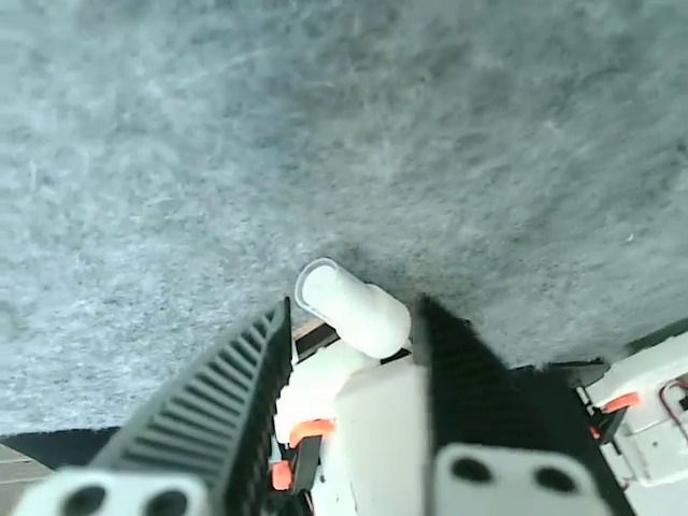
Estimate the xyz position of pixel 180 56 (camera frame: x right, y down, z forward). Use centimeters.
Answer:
(-3.3, -4.1, 9.8)

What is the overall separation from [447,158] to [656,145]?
0.206ft

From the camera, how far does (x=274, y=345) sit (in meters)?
0.113

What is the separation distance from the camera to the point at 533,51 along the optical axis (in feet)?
0.361

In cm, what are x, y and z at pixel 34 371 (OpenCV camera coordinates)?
(-11.0, 4.0, 17.3)

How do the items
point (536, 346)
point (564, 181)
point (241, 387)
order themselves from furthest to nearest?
point (536, 346), point (564, 181), point (241, 387)

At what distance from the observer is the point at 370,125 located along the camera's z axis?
0.118 meters

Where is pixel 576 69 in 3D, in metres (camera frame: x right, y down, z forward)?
(0.056, -0.045, 0.116)

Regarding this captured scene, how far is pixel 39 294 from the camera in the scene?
143 mm

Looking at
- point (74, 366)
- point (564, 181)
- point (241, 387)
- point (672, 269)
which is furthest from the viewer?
point (672, 269)

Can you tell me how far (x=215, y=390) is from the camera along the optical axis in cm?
9.6

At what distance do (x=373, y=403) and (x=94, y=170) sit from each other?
4.57 inches

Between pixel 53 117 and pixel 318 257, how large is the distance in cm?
7.9

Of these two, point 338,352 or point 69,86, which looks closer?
point 69,86

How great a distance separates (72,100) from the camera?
0.101m

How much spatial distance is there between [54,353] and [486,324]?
16.8cm

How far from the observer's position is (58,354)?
0.168 metres

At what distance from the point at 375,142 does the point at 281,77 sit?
0.029 meters

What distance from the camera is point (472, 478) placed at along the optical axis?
7.2 cm

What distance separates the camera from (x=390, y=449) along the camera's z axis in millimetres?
164

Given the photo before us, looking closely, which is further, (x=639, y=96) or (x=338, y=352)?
(x=338, y=352)

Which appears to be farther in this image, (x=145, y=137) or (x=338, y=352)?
(x=338, y=352)
